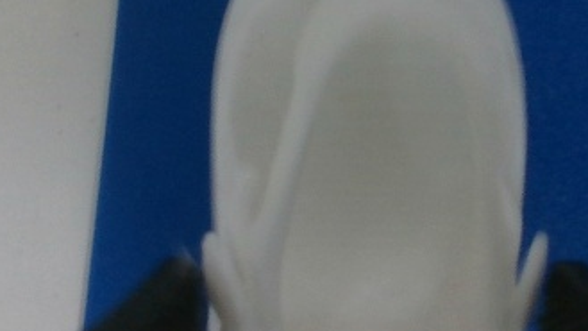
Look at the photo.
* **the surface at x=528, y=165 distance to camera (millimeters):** 150
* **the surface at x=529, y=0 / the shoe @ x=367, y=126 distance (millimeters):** 37
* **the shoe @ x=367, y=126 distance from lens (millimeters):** 139
